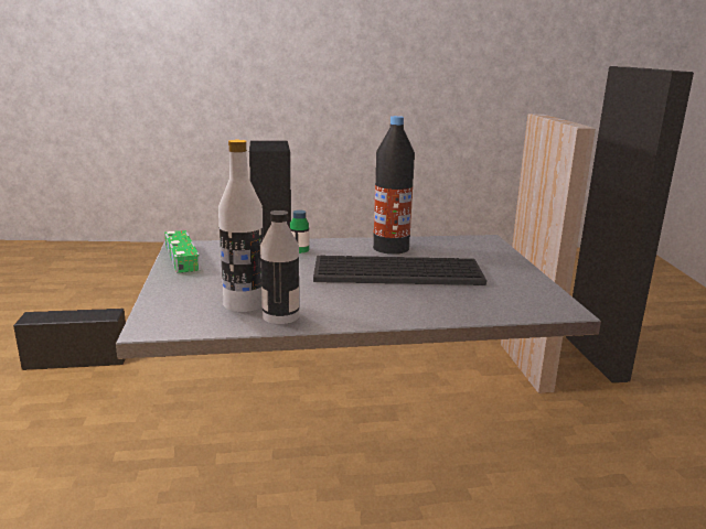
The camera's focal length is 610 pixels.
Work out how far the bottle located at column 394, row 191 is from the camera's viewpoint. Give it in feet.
around 4.5 ft
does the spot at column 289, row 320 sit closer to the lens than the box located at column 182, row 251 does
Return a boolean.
true
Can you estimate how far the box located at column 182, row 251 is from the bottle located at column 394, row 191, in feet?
around 1.6 ft
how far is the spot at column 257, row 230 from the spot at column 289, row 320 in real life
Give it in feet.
around 0.5 ft
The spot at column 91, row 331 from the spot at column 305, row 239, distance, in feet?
around 5.3 ft
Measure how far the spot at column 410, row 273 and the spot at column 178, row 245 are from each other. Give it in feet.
around 1.7 ft
